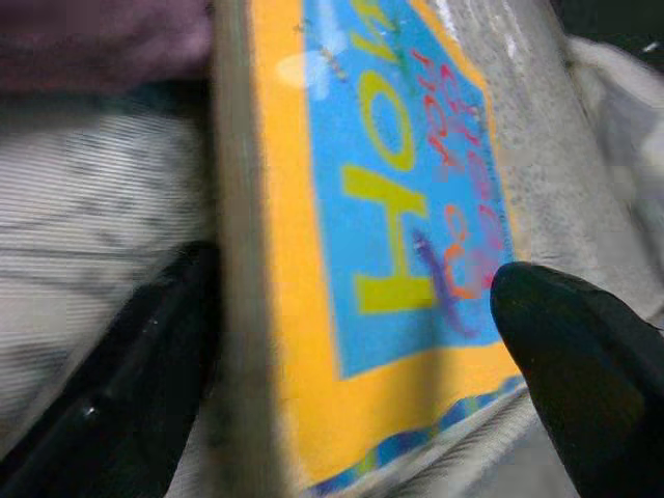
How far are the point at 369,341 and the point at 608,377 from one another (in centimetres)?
4.3

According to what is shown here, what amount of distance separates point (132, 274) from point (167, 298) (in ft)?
0.051

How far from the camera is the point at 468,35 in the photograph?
0.285 meters

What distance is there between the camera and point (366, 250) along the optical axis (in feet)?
0.329

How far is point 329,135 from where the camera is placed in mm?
94

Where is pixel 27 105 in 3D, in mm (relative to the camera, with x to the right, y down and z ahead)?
(-56, -27, 78)

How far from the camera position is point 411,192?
0.125 metres

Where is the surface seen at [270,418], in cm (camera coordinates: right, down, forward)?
(-1.1, 2.9, 7.4)

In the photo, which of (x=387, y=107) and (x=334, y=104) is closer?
(x=334, y=104)

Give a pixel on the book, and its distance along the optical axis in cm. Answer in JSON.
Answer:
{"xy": [406, 208], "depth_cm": 12.0}

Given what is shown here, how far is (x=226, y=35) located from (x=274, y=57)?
0.43 inches

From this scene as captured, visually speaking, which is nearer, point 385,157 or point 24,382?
point 24,382

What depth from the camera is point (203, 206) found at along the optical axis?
9.8 cm

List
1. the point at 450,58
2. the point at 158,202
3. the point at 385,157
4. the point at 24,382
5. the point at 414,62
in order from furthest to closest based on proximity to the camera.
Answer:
the point at 450,58 > the point at 414,62 > the point at 385,157 > the point at 158,202 > the point at 24,382

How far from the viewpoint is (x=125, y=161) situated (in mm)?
90

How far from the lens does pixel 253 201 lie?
81mm

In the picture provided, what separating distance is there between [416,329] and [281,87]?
66 mm

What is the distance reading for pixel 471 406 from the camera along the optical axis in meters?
0.120
